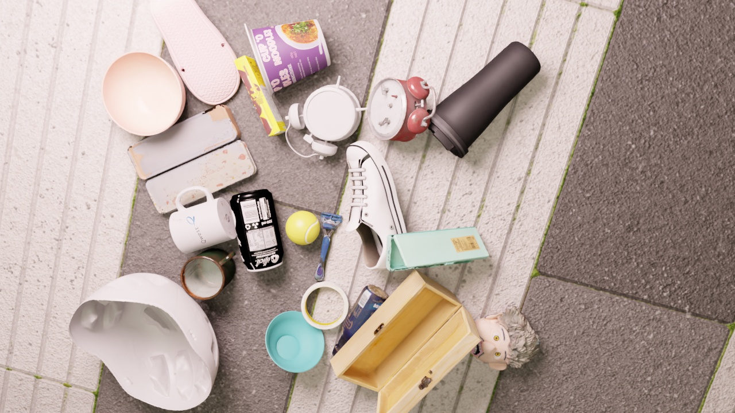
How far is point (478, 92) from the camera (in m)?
0.885
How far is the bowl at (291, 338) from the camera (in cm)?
104.2
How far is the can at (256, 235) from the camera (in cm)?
100.5
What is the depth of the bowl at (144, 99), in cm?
97.9
